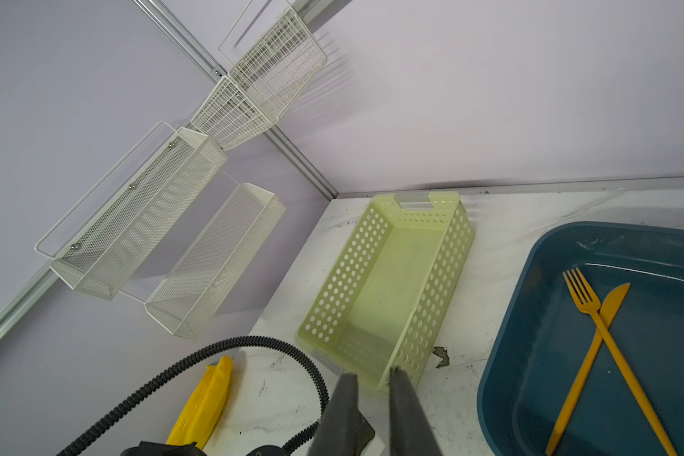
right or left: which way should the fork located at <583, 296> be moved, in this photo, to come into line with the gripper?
Left
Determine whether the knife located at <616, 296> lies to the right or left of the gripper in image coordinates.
Right
